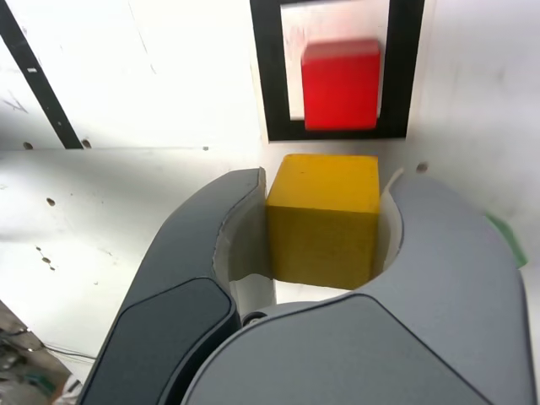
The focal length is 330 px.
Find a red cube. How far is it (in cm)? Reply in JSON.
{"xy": [340, 71], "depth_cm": 17.1}
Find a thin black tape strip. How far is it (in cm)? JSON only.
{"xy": [13, 35], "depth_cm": 23.8}
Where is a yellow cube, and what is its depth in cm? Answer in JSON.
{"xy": [334, 225], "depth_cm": 11.2}
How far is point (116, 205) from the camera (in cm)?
32.8
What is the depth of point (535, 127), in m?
0.206
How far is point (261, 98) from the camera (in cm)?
23.0
